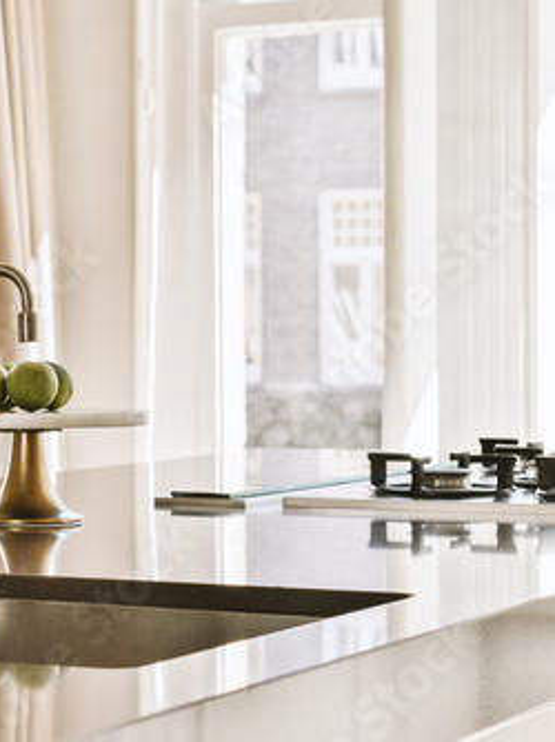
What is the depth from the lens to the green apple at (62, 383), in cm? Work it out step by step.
Edges: (54, 361), (56, 411)
Physical size across the line of sight ≈ 6.5 cm
Size in pixels = sqrt((56 - 54)^2 + (411 - 361)^2) = 50 px
Focal length ≈ 2570 px
Depth = focal length * physical size / size in pixels = 2570 * 6.5 / 50 = 334.1 cm
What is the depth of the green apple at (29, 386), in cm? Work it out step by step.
Edges: (5, 386), (58, 386)
Physical size across the line of sight ≈ 6.8 cm
Size in pixels = 58 - 5 = 53 px
Depth = focal length * physical size / size in pixels = 2570 * 6.8 / 53 = 329.7 cm
